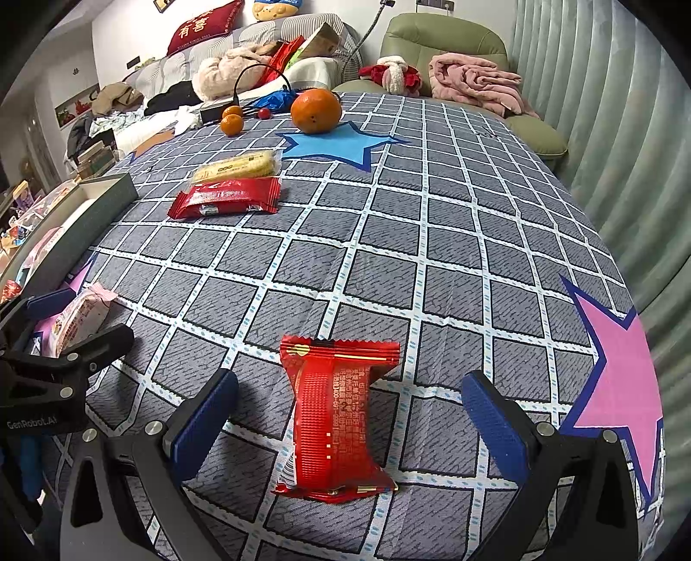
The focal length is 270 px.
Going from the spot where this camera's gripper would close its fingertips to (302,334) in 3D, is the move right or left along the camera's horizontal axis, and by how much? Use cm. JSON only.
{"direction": "left", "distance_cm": 2.3}

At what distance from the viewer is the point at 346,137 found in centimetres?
28.5

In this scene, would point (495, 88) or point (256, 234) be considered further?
point (495, 88)

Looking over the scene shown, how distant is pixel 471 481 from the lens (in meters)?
0.081

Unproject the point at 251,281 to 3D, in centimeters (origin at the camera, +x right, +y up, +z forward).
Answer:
(-5.6, 0.8, 14.7)

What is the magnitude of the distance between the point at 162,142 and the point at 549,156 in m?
1.205

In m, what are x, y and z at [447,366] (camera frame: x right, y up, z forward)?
(0.046, -0.034, 0.116)

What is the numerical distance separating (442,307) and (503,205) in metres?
0.139

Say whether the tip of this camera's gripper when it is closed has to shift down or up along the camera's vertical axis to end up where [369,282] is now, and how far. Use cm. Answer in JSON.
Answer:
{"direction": "up", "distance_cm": 4.3}

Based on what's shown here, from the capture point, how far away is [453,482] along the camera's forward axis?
82 mm

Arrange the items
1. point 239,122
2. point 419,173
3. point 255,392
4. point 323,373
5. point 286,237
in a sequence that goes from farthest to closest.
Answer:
1. point 239,122
2. point 419,173
3. point 286,237
4. point 255,392
5. point 323,373

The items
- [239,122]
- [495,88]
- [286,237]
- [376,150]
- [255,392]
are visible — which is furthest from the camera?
[495,88]

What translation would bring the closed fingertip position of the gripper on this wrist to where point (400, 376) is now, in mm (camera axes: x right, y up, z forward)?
(22, 0, -15)

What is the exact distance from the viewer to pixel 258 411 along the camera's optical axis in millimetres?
102

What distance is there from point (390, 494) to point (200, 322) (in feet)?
0.411

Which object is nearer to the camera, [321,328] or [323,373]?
[323,373]

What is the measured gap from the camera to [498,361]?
116mm

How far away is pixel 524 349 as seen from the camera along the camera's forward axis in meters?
0.119

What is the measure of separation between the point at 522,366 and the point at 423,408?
0.196 ft

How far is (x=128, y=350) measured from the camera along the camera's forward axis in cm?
11.5

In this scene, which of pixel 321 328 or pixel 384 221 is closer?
pixel 321 328

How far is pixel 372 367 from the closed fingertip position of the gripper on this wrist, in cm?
3.7

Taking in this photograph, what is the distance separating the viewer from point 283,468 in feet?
0.278

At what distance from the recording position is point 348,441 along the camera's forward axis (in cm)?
7.4

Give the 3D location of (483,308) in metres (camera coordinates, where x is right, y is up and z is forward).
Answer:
(0.076, -0.008, 0.136)

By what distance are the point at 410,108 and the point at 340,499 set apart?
1.780 ft

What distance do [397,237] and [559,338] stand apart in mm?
123
